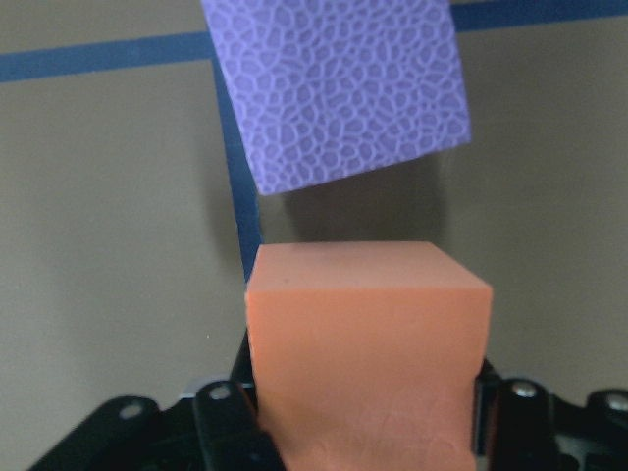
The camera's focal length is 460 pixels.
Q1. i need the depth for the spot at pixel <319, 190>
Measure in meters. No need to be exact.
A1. 0.19 m

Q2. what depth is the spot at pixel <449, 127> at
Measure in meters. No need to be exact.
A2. 0.12 m

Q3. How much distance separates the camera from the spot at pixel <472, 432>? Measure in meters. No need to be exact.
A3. 0.12 m

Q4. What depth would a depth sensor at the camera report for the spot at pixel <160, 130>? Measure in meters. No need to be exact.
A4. 0.18 m

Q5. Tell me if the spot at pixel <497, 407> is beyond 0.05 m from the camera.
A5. yep

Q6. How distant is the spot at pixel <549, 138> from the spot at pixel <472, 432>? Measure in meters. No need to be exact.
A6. 0.12 m

